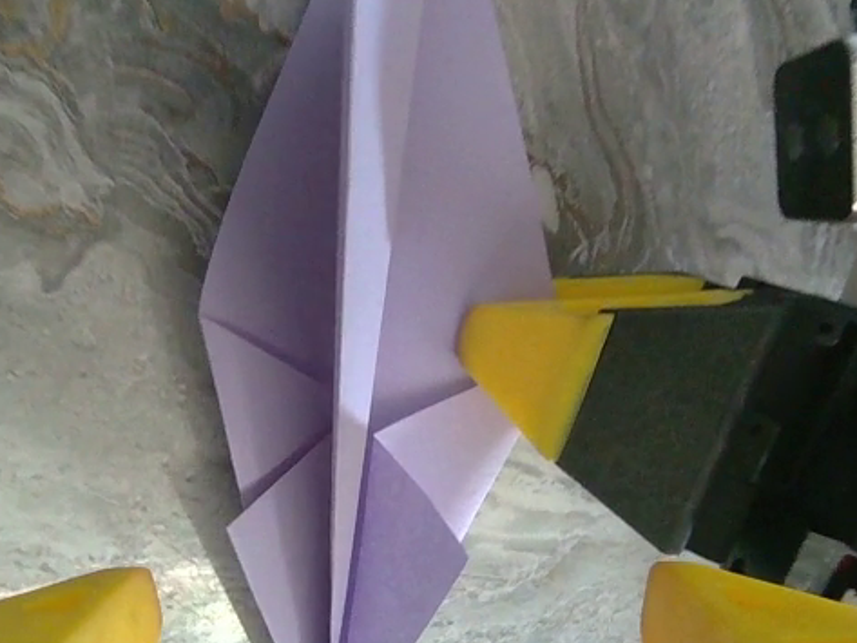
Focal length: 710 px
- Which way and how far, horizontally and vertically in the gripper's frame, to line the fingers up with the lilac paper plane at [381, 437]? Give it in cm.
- 0.4 centimetres left; 2.8 centimetres down.
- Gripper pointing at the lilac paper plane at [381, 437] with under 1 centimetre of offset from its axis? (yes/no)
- no
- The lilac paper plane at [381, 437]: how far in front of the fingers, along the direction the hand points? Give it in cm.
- Roughly 8.3 centimetres.
